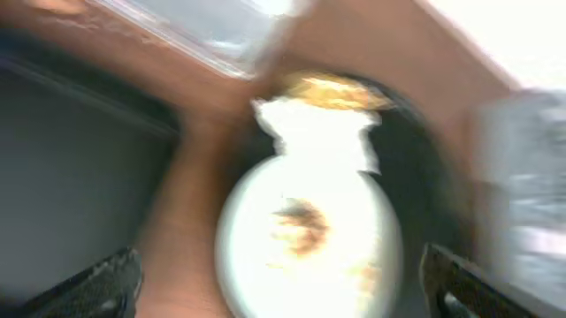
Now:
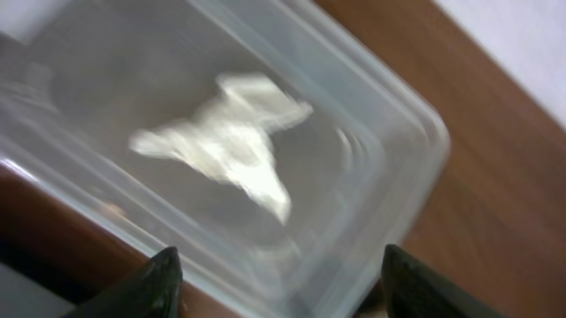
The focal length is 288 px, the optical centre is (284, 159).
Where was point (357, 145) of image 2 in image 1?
out of view
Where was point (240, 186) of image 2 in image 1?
out of view
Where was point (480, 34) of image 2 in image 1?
out of view
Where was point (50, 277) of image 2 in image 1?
out of view
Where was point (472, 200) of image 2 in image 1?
[365, 19]
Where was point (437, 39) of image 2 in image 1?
out of view
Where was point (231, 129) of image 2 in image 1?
out of view
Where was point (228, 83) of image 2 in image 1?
out of view
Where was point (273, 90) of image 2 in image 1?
out of view
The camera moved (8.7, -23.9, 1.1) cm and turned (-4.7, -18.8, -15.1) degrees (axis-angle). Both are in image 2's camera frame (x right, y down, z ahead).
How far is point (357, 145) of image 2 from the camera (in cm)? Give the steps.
Same point in image 1: out of view, so can't triangulate
Estimated depth ≈ 30.8 cm
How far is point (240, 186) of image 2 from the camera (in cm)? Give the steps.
Same point in image 1: out of view, so can't triangulate
Estimated depth ≈ 28.0 cm
